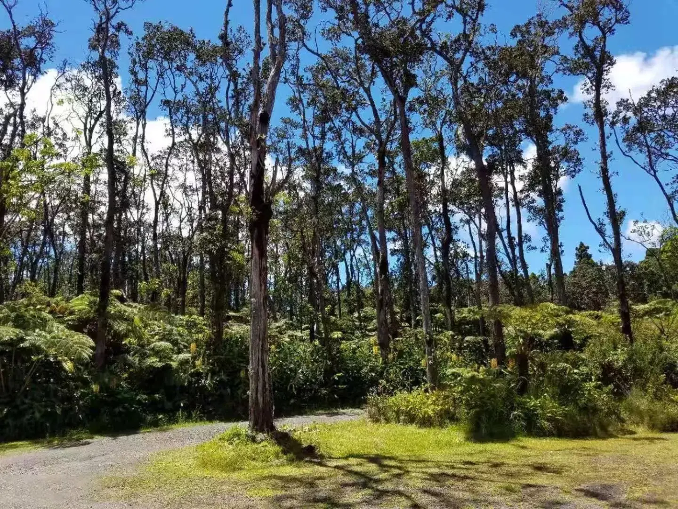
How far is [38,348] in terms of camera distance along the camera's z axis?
10.1 metres

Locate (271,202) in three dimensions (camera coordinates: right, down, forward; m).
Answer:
(-1.10, -0.86, 8.41)

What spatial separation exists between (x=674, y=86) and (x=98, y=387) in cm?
2523

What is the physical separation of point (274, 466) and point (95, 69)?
2204 centimetres

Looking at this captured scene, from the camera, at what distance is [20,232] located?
16812mm

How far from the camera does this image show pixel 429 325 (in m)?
10.8

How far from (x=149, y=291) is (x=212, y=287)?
27.6 feet

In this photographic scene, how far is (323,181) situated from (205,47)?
336 inches

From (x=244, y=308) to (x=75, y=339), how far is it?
12.7 meters

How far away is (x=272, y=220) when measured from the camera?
15.3 metres

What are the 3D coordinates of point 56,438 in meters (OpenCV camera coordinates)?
(-5.15, 3.35, 9.31)

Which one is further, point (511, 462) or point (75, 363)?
point (75, 363)

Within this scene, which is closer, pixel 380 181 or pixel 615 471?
pixel 615 471

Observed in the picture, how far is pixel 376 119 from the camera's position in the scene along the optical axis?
730 inches

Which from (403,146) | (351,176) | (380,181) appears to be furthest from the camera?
(351,176)

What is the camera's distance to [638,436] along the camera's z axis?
8320mm

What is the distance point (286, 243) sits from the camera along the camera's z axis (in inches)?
1083

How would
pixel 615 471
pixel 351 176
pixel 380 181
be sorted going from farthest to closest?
pixel 351 176 > pixel 380 181 > pixel 615 471

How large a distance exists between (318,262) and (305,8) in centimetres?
920

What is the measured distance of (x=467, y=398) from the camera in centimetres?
933

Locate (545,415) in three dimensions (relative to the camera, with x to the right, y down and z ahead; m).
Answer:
(3.48, 2.72, 8.62)

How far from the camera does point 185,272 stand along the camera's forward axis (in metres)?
24.2
